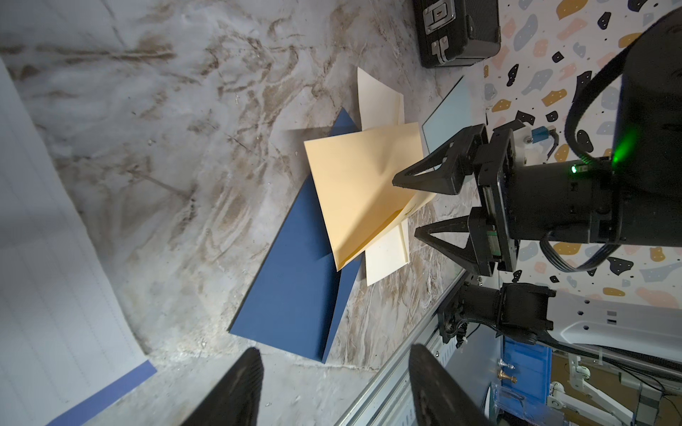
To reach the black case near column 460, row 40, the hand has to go right.
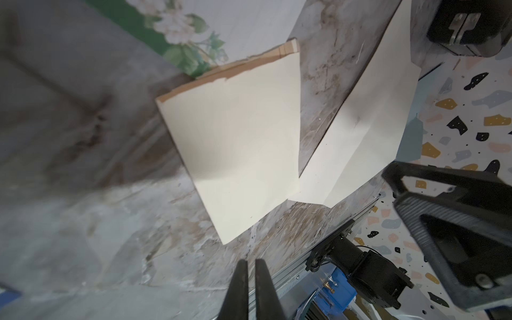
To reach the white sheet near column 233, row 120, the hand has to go left.
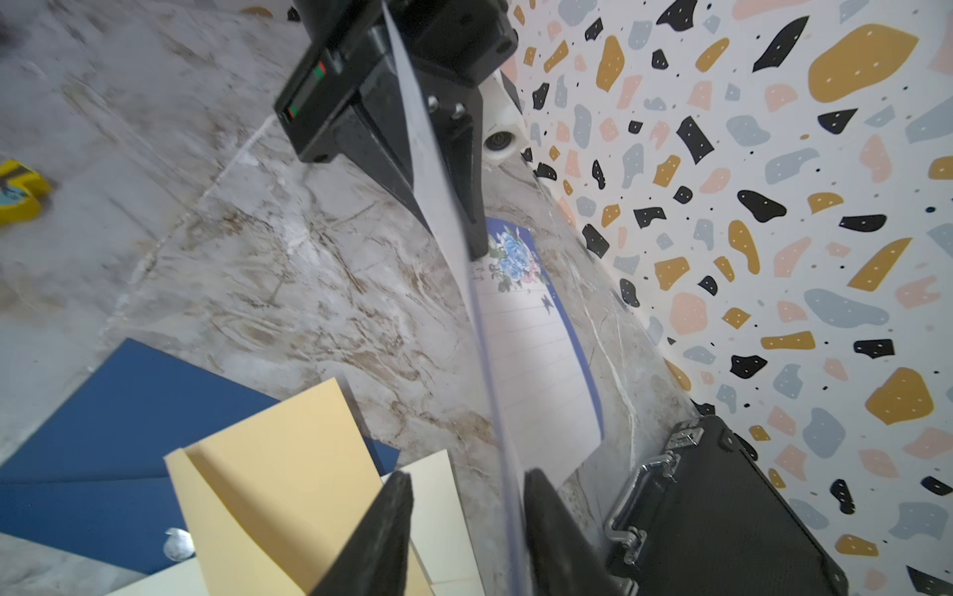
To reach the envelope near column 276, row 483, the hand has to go left.
